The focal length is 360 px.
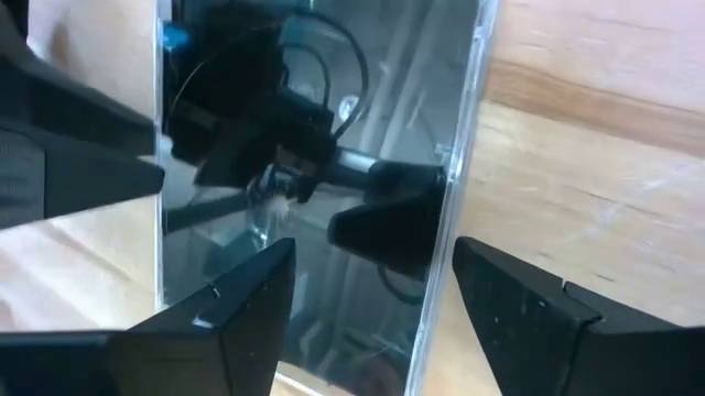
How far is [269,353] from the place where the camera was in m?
0.082

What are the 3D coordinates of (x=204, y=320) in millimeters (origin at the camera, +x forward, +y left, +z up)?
(60, 25, -21)

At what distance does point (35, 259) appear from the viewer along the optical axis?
244mm

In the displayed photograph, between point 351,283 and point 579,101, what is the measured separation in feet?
0.288

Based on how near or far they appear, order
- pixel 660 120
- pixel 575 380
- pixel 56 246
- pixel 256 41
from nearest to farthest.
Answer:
pixel 575 380
pixel 660 120
pixel 256 41
pixel 56 246

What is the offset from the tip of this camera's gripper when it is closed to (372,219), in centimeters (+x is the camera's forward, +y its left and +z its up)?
(1.0, 0.3, 1.2)

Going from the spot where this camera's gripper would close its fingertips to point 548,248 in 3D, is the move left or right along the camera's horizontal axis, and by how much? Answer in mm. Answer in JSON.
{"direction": "right", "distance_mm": 46}

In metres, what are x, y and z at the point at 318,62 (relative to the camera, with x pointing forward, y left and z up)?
(0.116, 0.010, 0.044)

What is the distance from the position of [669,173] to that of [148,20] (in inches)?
7.56

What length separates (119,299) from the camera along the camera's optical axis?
0.207 meters

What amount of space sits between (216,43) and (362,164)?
7.0 centimetres

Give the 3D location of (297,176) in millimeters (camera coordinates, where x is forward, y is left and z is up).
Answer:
(126, 19, 8)

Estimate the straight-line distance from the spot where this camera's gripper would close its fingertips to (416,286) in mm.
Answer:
18

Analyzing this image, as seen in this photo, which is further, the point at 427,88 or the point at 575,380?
the point at 427,88

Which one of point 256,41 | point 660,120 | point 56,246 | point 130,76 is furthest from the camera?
point 56,246

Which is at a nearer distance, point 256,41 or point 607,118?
point 607,118

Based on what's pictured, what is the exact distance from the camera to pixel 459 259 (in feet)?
0.369

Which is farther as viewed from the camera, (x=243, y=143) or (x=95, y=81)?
(x=95, y=81)

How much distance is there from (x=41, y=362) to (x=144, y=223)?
16.4 cm

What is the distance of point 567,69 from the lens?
3.70 inches

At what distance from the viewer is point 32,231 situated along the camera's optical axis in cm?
23.7

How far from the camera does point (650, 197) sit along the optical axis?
9.1 centimetres

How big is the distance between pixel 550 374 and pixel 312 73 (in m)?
0.103

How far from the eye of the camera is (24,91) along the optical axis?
12.9cm

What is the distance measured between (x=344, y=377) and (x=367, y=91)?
0.105 meters

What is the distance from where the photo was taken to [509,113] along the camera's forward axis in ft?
0.334

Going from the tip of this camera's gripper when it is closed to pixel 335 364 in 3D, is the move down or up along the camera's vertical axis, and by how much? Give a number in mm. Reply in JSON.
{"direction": "down", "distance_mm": 45}
